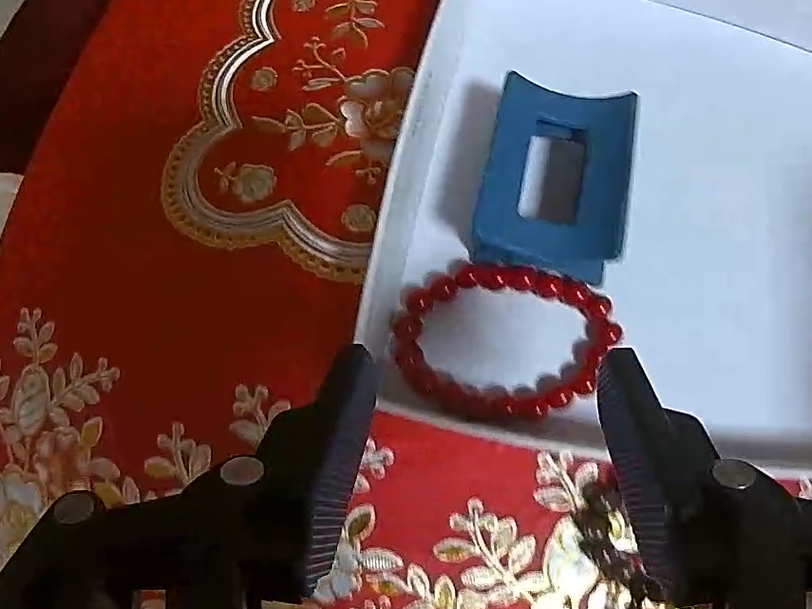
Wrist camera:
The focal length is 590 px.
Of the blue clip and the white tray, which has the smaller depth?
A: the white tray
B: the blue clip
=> B: the blue clip
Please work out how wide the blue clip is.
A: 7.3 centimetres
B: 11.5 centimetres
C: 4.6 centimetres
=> C: 4.6 centimetres
